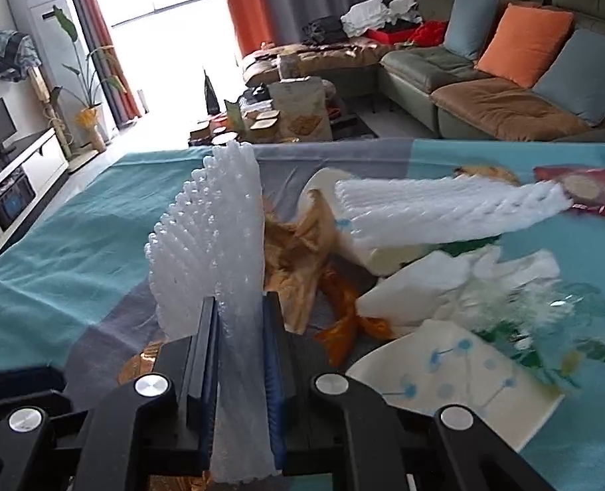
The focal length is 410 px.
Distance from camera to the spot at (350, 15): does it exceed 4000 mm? no
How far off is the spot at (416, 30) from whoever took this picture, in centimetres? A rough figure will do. about 205 cm
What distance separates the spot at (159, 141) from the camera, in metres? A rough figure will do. about 2.69 m
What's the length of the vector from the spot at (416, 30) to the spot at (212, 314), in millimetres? about 2399 mm
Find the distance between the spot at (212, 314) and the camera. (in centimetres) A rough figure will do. about 11 cm
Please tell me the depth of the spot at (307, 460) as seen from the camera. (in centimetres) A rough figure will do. about 7 cm
